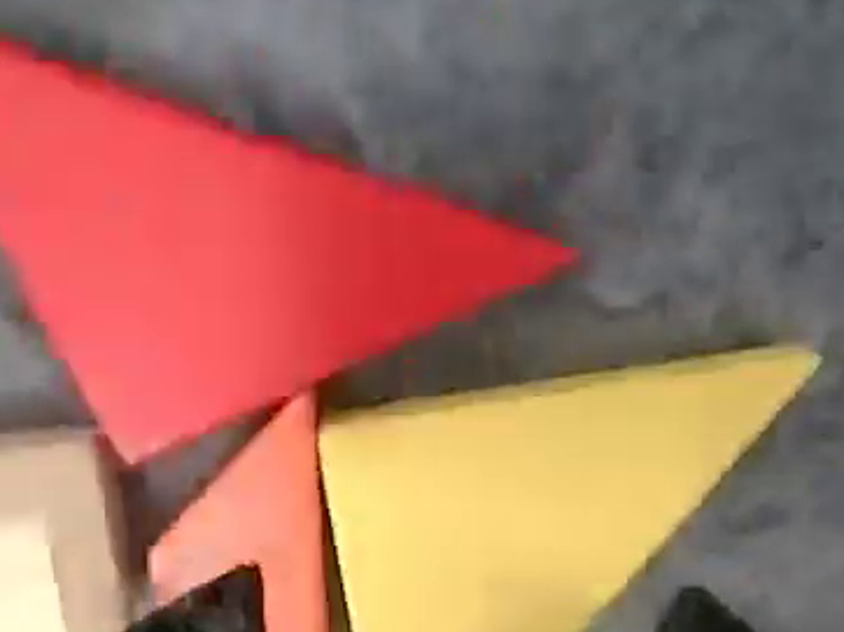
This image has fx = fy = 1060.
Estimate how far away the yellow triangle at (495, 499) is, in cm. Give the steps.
Actual size ≈ 4.2 cm
Endpoints: (389, 406), (612, 600)
Size in pixels = √((612 - 389)² + (600 - 406)²) = 296 px
Depth = focal length × actual size / size in pixels = 1060 × 4.2 / 296 = 15.0 cm
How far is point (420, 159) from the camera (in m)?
0.144
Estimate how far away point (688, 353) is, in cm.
14.8
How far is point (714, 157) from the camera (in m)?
0.141
